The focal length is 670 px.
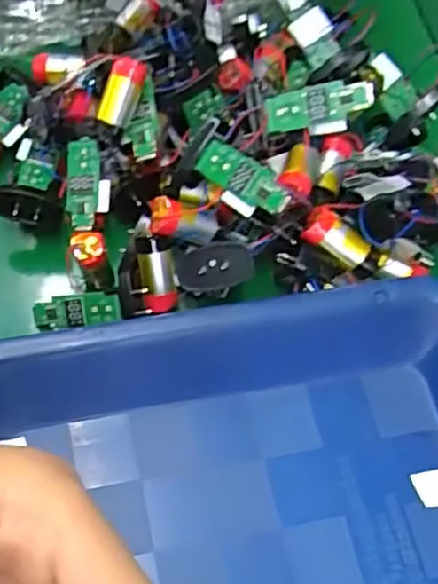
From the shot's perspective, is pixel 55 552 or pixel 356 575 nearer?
pixel 55 552

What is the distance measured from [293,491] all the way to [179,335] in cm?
8.3

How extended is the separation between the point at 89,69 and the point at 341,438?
0.208m

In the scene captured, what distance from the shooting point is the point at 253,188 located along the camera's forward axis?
0.290 meters

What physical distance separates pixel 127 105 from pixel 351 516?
205 millimetres

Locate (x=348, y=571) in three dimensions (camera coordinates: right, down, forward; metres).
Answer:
(0.053, 0.115, 0.272)

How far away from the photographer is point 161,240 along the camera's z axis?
30.9cm

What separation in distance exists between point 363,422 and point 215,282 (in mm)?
92

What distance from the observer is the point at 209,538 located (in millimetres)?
270

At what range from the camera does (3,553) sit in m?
0.147

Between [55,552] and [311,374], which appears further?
[311,374]

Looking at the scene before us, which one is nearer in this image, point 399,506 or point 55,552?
point 55,552

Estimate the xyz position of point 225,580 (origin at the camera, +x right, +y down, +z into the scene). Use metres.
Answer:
(0.003, 0.116, 0.262)

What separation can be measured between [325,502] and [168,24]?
0.226 metres

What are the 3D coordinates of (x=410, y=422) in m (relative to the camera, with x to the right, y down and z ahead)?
(0.086, 0.059, 0.310)

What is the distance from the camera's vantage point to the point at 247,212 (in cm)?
29.4

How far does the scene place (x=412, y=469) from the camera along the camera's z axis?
0.984 ft

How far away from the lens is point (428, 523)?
288 millimetres

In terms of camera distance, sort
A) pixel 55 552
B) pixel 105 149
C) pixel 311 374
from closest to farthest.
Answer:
pixel 55 552 → pixel 311 374 → pixel 105 149

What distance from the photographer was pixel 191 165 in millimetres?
302

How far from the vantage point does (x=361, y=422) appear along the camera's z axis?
12.12 inches

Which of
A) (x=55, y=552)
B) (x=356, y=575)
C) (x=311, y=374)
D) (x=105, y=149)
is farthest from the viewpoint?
(x=105, y=149)

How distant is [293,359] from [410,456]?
6.6 centimetres
